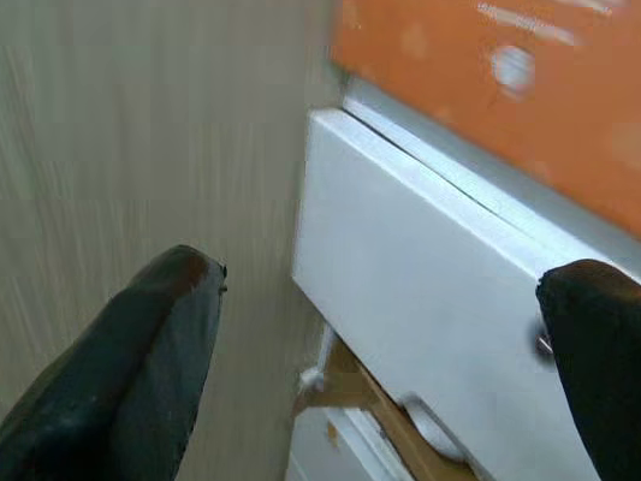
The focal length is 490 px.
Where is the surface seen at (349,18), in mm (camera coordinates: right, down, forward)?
(17, -126, 280)

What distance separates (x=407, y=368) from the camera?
0.301 m

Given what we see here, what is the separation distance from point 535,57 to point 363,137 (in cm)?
11.2

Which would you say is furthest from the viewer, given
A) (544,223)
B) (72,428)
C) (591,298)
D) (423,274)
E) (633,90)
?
(423,274)

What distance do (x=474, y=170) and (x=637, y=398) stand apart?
19.1cm

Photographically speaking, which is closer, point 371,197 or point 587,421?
point 587,421

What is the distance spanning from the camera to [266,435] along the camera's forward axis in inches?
20.23

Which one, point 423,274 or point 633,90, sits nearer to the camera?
point 633,90

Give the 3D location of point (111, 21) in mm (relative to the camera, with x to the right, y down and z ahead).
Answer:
(-95, -100, 230)

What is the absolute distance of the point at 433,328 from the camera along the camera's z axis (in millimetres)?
270

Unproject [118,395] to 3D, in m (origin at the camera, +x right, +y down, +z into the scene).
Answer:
(-0.024, 0.018, 0.059)

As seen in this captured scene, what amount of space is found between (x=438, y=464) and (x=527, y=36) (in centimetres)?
29.2

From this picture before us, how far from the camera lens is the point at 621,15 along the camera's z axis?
0.168m

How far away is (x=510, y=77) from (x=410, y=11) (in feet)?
0.217

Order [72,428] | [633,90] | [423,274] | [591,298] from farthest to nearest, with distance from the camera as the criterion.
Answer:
[423,274]
[633,90]
[591,298]
[72,428]

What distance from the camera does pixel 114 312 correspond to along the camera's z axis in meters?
0.071

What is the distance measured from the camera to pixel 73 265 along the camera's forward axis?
28.8cm

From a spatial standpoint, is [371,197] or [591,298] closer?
[591,298]

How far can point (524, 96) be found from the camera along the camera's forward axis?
206mm

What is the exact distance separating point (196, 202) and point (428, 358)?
16.9 cm

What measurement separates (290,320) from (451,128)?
0.775ft

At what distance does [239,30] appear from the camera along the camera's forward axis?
26.3 centimetres

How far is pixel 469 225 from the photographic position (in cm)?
23.2
